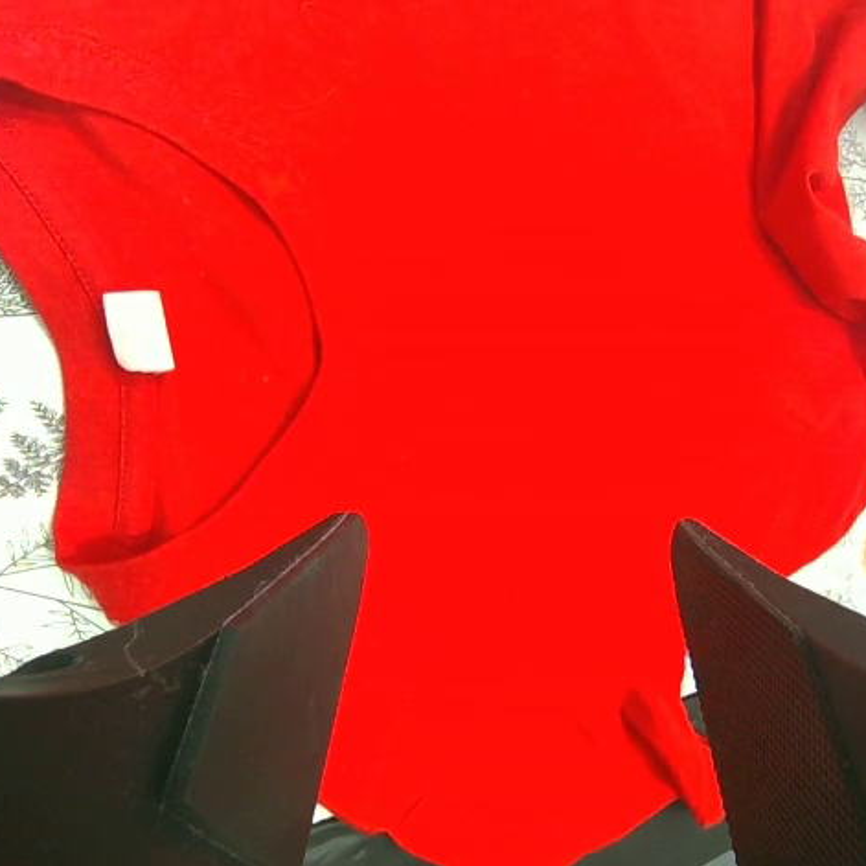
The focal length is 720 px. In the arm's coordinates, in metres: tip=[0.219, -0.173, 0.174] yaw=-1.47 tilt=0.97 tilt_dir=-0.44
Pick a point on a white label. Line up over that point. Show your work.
White label: pixel (135, 313)
Spot straight below the gripper: (273, 465)
Gap right in the image ≈ -0.047 m
Gap up in the image ≈ 0.052 m
Image right, in the arm's axes = (cos(yaw), sin(yaw)) = (cos(-1.47), sin(-1.47)) = (0.101, -0.995)
Image up, in the arm's axes = (-sin(yaw), cos(yaw)) = (0.995, 0.101)
Move = gap right · image right + gap up · image up = -0.047 · (0.101, -0.995) + 0.052 · (0.995, 0.101) = (0.047, 0.052) m
Goal = tip + move = (0.219, -0.173) + (0.047, 0.052) = (0.266, -0.121) m
Length of the move = √(0.047² + 0.052²) = 0.070 m
Already lined up (within 0.02 m)? 0.070 ≥ 0.02, so no
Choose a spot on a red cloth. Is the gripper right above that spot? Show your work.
Red cloth: pixel (519, 284)
Spot straight below the gripper: (273, 465)
Gap right in the image ≈ 0.112 m
Gap up in the image ≈ 0.075 m
Image right, in the arm's axes = (cos(yaw), sin(yaw)) = (cos(-1.47), sin(-1.47)) = (0.101, -0.995)
Image up, in the arm's axes = (-sin(yaw), cos(yaw)) = (0.995, 0.101)
Move = gap right · image right + gap up · image up = 0.112 · (0.101, -0.995) + 0.075 · (0.995, 0.101) = (0.086, -0.104) m
Goal = tip + move = (0.219, -0.173) + (0.086, -0.104) = (0.305, -0.277) m
Length of the move = √(0.086² + (-0.104)²) = 0.135 m
Lined up (within 0.02 m)? 0.135 ≥ 0.02, so no
